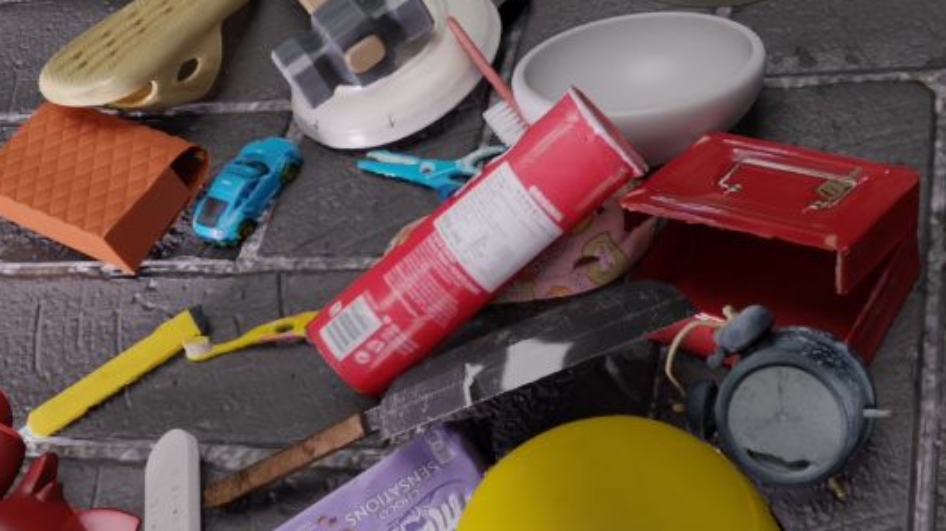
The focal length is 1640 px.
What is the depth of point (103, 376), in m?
1.16
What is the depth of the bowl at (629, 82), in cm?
115.1
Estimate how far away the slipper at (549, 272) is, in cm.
111.2
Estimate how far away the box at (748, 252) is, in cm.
103.2
